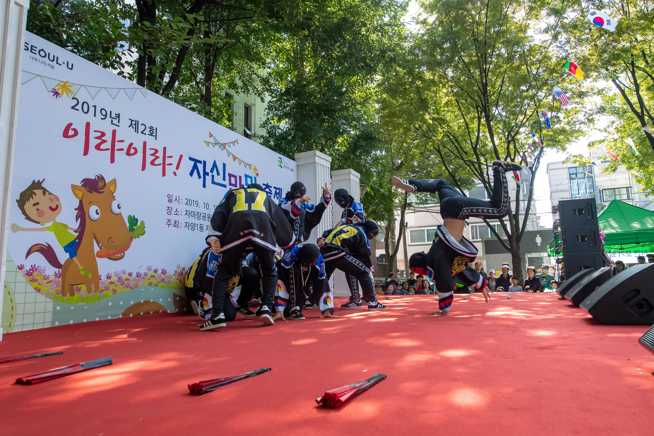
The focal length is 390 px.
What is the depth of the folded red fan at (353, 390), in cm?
142.3
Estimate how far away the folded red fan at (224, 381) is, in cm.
160.2
